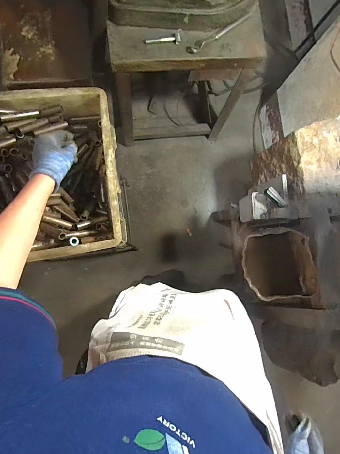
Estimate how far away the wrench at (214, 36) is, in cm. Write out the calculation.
Edges: (186, 51), (250, 15)
Real size parallel to the image plane ≈ 23.2 cm
Apparent size = √((250 − 186)² + (51 − 15)²) = 73 px
Focal length ≈ 250 px
Distance = focal length × real size ÷ apparent size = 250 × 23.2 ÷ 73 = 79.5 cm
